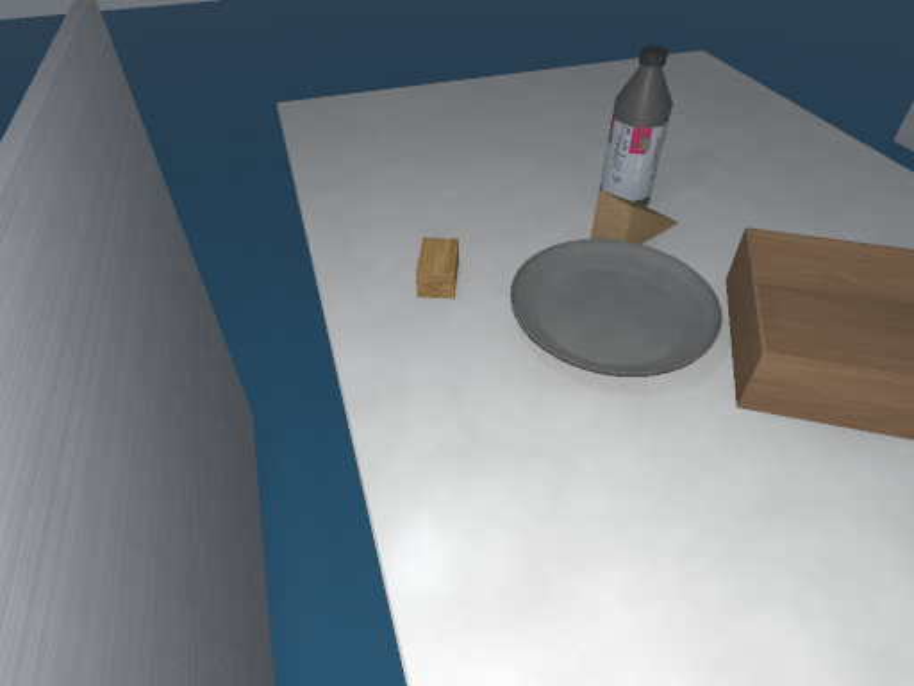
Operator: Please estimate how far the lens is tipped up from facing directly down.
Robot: approximately 46°
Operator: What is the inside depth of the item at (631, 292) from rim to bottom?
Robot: approximately 2 centimeters
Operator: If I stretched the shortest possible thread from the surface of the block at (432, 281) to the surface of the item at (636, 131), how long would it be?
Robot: approximately 23 centimeters
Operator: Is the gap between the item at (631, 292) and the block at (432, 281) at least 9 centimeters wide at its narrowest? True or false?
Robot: false
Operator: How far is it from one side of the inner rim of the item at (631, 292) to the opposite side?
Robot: approximately 21 centimeters
